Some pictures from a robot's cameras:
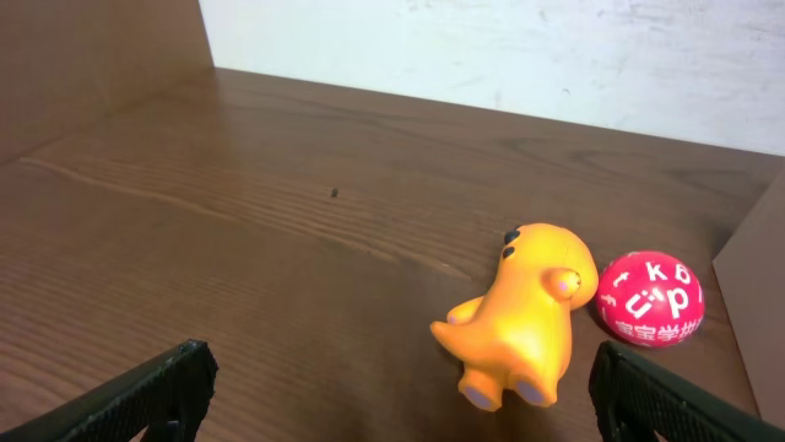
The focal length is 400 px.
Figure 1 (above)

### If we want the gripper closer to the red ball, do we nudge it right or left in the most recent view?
Right.

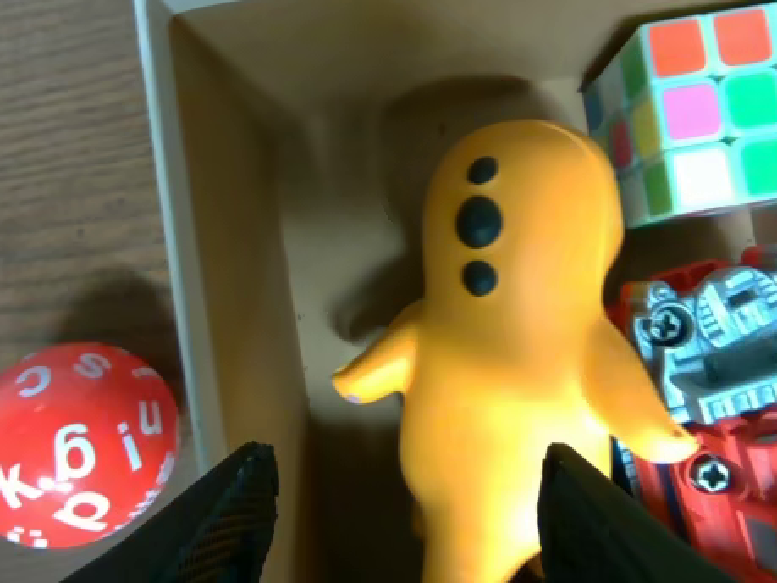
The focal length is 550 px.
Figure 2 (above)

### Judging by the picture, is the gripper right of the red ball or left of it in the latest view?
Right.

